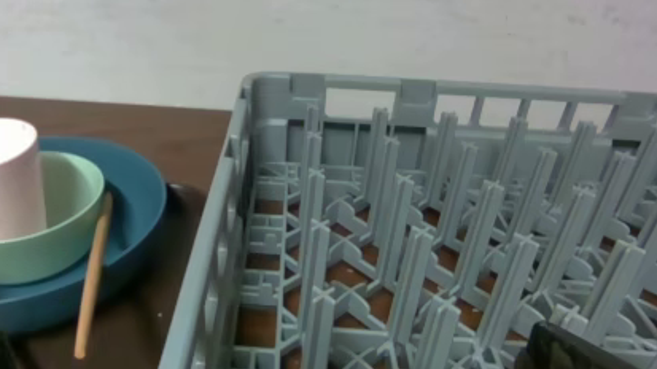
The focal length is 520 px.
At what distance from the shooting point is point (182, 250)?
0.379m

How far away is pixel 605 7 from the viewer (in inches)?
23.34

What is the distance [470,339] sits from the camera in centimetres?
31.6

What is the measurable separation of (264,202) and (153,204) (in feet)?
0.358

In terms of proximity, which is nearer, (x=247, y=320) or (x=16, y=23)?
(x=247, y=320)

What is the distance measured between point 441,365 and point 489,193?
0.125 m

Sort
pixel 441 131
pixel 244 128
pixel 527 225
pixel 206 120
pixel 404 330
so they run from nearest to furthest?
1. pixel 404 330
2. pixel 244 128
3. pixel 527 225
4. pixel 441 131
5. pixel 206 120

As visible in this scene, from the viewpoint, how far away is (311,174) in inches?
12.39

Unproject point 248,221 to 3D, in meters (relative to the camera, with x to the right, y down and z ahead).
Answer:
(-0.062, 0.029, 0.392)

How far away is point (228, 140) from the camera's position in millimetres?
322

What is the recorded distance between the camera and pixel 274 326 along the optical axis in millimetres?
320

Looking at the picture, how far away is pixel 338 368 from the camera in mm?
291

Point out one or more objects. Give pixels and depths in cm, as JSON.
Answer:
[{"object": "rack", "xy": [422, 248], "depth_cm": 27.5}]

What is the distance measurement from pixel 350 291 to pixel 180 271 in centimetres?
12.1

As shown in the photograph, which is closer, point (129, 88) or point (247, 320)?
point (247, 320)

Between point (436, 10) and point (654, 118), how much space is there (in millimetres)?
230

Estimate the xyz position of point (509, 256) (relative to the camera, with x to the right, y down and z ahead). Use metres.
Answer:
(0.093, 0.038, 0.285)

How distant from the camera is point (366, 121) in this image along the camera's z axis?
1.532 ft
